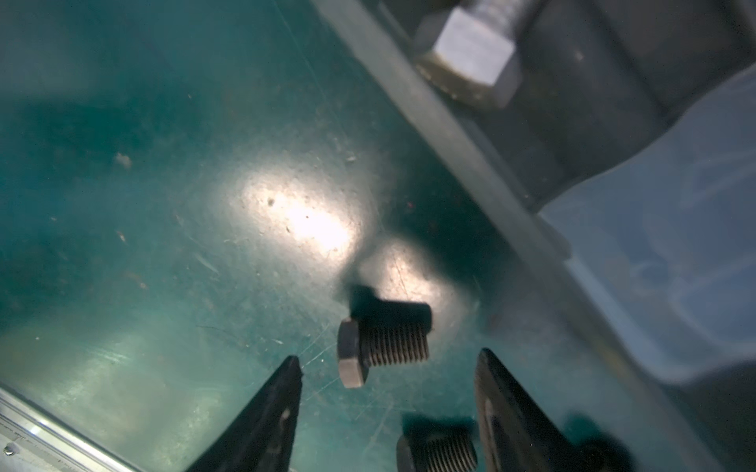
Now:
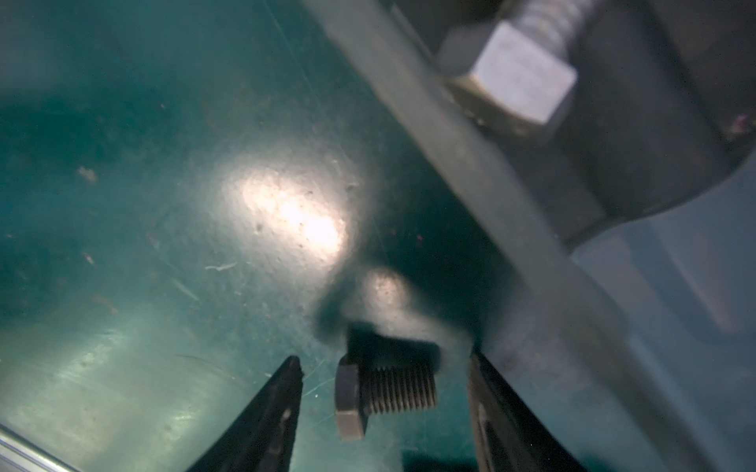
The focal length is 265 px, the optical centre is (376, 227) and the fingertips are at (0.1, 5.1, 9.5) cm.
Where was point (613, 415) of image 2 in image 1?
[589, 368]
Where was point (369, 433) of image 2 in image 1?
[371, 394]
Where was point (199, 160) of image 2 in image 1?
[219, 143]
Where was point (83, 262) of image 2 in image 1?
[116, 241]
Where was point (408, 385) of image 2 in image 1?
[403, 340]
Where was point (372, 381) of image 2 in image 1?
[371, 335]
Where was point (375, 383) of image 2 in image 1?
[373, 337]
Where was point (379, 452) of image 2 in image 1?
[380, 414]
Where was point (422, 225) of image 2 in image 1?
[411, 193]
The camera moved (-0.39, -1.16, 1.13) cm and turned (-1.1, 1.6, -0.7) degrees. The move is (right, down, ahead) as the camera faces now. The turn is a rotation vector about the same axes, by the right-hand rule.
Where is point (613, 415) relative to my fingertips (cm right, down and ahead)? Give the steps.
Same point in image 1: (589, 368)
Lens distortion: small
Corrected for the turn = (589, 368) rotated by (1.1, -1.6, 0.7) degrees = (573, 361)
Disparity in y = 361 - 415 = -54 px
Pixels from centre = 361 - 227 = 134 px
Depth = (focal length · move down - pixels from centre · move ahead) / disparity = (265 · (-1.16) - 134 · 1.13) / (-54) = (-307.4 - 151.42) / (-54) = -458.82 / (-54) = 8.5 cm
Right of the camera ≈ 7.6 cm
Down from the camera ≈ 5.6 cm
From the fingertips = (right, down, depth) - fingertips = (7.6, 5.6, 8.5) - (0.1, 5.1, 9.5) = (7.5, 0.5, -1.0) cm
Would the fingertips close on that exact spot? no
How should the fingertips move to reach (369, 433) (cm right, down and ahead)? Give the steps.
Same point in image 1: (371, 394)
Lens distortion: small
Corrected for the turn = (371, 394) rotated by (1.1, -1.6, 0.7) degrees = (362, 387)
Disparity in y = 387 - 433 = -46 px
Pixels from centre = 387 - 227 = 160 px
Depth = (focal length · move down - pixels from centre · move ahead) / disparity = (265 · (-1.16) - 160 · 1.13) / (-46) = (-307.4 - 180.8) / (-46) = -488.2 / (-46) = 10.6 cm
Right of the camera ≈ -0.3 cm
Down from the camera ≈ 7.7 cm
From the fingertips = (right, down, depth) - fingertips = (-0.3, 7.7, 10.6) - (0.1, 5.1, 9.5) = (-0.4, 2.6, 1.1) cm
Would the fingertips close on that exact spot? no
